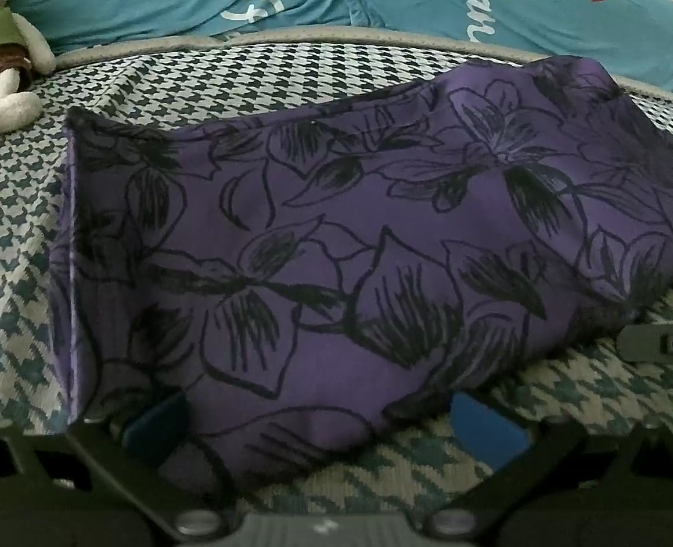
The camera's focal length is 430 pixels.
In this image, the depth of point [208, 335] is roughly 16.3 centimeters.
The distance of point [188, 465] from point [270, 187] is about 15.2 centimeters.
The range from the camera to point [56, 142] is 30.6 centimeters.
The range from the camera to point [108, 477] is 6.5 centimeters.
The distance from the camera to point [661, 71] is 46.8 centimeters.
